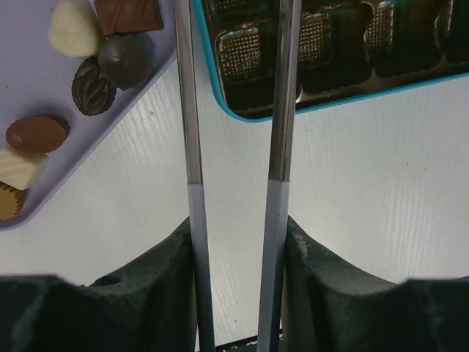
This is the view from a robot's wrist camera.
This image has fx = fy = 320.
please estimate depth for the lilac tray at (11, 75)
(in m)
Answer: Roughly 0.193 metres.
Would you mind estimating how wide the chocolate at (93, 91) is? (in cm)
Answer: Roughly 2.4 centimetres.
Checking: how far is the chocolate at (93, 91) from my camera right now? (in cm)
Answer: Roughly 19.1 centimetres.
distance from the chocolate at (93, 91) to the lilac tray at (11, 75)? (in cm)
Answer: Roughly 5.3 centimetres.
